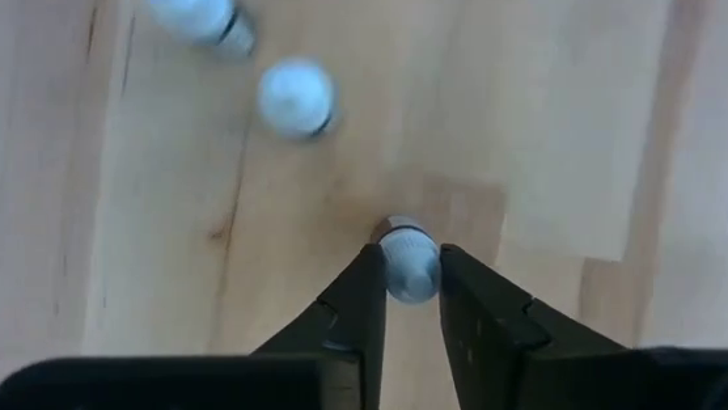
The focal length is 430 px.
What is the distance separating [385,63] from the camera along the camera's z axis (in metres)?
0.136

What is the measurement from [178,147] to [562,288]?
13.5cm

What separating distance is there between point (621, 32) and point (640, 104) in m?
0.025

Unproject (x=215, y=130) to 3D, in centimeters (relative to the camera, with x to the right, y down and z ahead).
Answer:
(-4.8, -2.4, 13.9)

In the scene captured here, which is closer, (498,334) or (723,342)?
(498,334)

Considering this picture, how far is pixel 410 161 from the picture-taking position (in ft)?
0.455

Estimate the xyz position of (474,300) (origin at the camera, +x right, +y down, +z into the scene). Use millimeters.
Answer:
(21, 18, 79)

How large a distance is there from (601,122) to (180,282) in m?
0.149

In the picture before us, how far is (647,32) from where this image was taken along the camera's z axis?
134 mm

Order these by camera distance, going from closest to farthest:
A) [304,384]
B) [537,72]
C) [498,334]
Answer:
1. [304,384]
2. [498,334]
3. [537,72]

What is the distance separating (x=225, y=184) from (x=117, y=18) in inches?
2.45

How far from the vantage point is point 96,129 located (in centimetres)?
13.9

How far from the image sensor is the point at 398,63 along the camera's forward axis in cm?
13.6

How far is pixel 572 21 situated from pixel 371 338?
125 millimetres

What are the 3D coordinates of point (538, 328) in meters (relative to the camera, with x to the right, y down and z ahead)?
(0.027, 0.019, 0.065)

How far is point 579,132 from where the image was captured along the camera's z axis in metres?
0.137

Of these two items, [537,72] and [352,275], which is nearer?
[352,275]

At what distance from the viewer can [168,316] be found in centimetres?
14.4

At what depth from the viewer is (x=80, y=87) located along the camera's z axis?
138mm

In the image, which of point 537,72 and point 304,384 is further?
point 537,72

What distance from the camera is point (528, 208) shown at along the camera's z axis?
139 mm

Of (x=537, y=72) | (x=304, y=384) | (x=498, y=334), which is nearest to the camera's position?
(x=304, y=384)

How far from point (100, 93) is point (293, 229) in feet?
0.249
